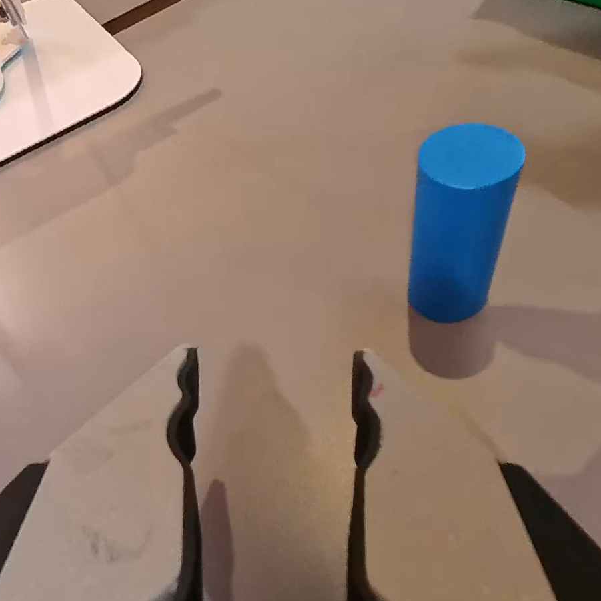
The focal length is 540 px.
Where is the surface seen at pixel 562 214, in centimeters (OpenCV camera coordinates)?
(10.6, -3.0, 23.3)

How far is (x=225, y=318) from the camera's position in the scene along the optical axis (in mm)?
220

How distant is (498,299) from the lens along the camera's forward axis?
0.686 feet

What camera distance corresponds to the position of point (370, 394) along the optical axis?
4.37 inches

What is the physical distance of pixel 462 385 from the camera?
0.615ft

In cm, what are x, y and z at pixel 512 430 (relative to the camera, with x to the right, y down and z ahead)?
(7.0, 4.5, 17.4)

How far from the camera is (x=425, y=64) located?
1.030ft

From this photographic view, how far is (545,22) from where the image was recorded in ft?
1.059

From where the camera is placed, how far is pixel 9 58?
1.220 ft

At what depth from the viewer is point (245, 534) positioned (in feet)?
0.527

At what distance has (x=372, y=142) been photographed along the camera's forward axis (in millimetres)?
279
